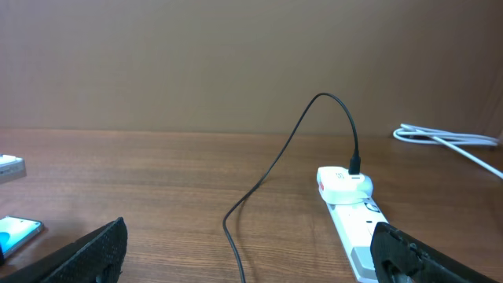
Advance the TCP 13 inches along its approach direction: would it remain short of the phone?
No
Lateral offset, tool tip to the phone in inches? Tell me briefly.
Best guess: 12.0 inches left.
